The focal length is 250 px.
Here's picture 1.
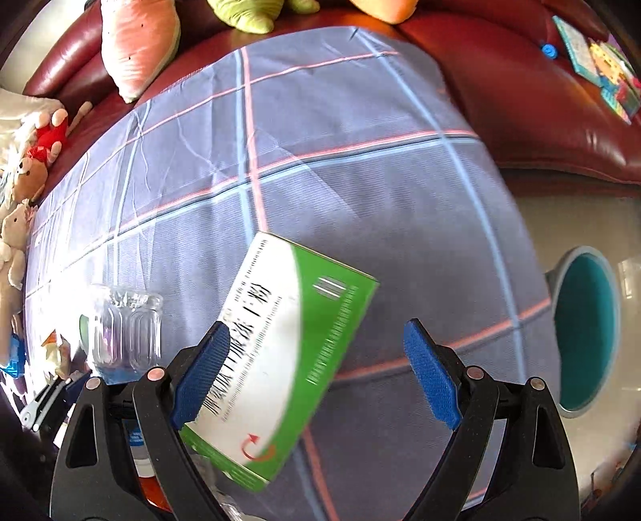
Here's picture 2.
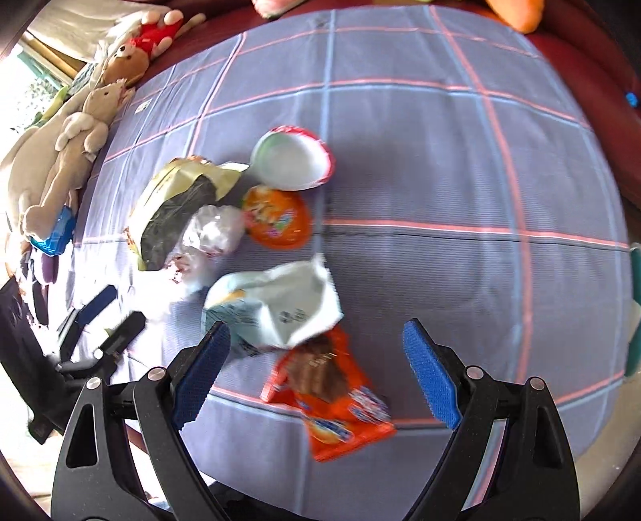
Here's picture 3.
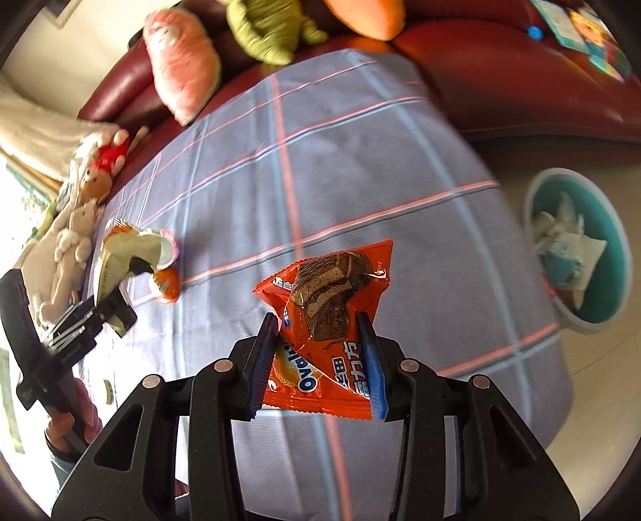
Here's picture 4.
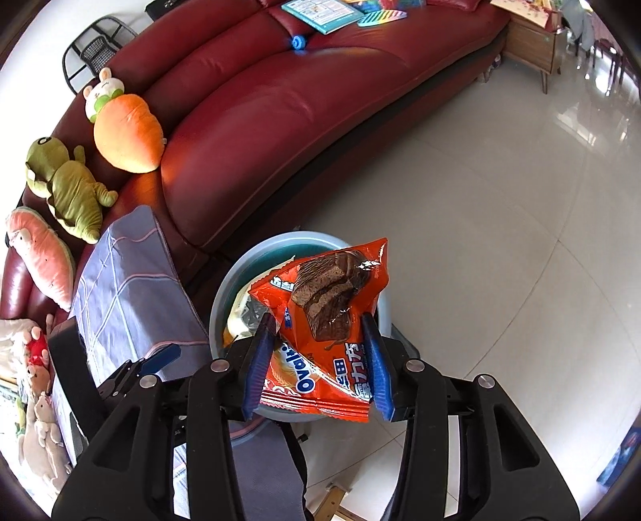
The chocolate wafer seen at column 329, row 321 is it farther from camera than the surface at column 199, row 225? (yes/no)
no
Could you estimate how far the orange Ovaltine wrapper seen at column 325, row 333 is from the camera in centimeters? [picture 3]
10.1 cm
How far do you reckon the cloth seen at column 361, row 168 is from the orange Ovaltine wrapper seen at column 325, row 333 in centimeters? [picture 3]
20.1 cm
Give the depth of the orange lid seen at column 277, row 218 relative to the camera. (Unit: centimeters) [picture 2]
18.3 cm
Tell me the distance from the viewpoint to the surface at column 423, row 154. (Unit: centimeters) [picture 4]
80.0 cm
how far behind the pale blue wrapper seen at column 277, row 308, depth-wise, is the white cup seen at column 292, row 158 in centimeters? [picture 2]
5.1 cm
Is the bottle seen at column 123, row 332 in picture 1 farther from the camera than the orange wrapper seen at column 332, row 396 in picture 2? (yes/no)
yes
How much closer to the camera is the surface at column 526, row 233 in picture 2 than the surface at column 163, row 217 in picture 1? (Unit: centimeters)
5.1 cm
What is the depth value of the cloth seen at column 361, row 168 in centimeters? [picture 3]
25.0 cm
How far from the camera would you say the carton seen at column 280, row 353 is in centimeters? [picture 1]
12.2 cm
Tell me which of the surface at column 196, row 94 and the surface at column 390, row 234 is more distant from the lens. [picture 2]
the surface at column 196, row 94
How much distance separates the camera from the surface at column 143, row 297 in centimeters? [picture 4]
32.1 cm
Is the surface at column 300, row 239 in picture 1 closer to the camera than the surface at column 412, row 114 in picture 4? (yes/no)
yes
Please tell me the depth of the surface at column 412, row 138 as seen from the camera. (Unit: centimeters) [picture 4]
83.9 cm
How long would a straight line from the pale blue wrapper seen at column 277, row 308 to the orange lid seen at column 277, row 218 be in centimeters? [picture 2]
7.2 cm
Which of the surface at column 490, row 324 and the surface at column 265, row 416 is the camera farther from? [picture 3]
the surface at column 265, row 416
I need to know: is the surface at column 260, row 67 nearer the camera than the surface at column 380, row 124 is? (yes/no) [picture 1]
no
